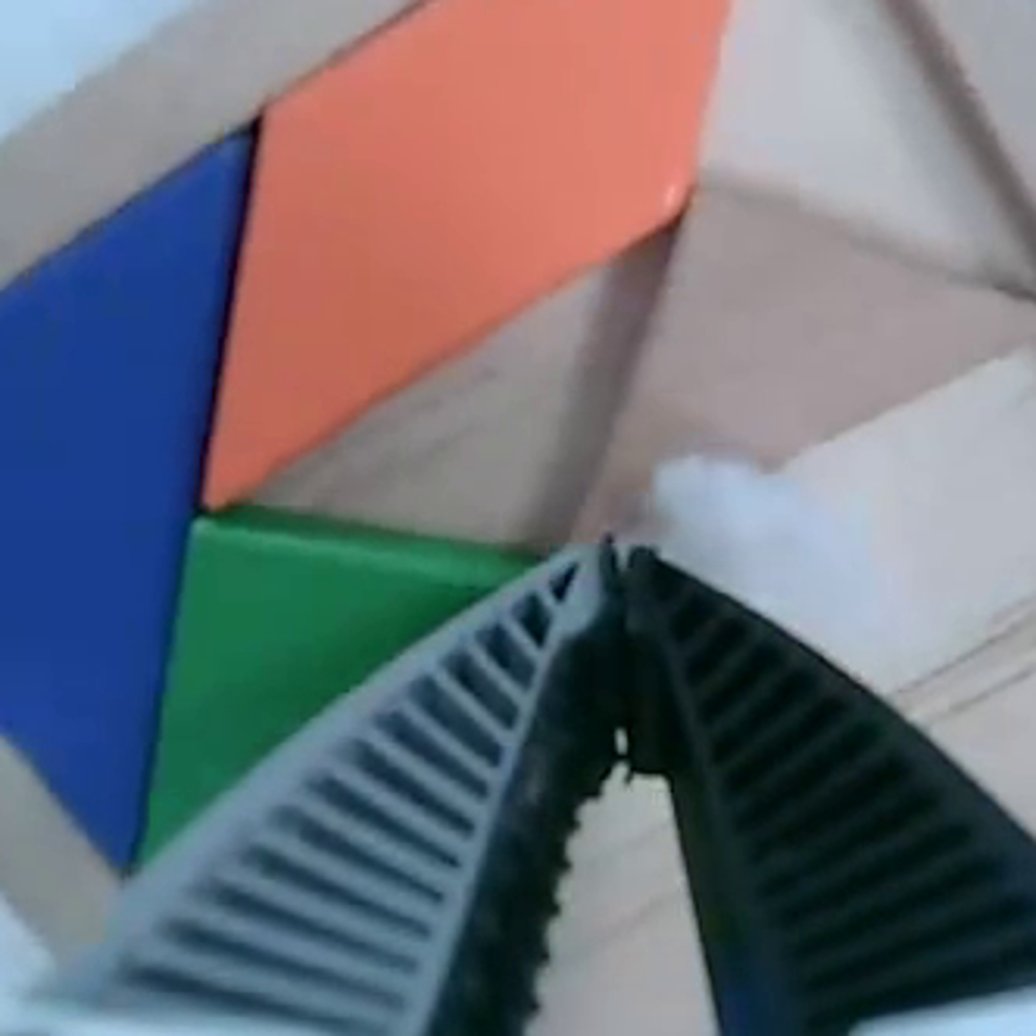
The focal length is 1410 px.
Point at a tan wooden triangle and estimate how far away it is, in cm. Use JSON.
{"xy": [800, 329], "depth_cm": 12.8}
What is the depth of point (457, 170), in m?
0.121
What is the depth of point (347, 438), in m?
0.128
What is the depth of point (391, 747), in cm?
9.8
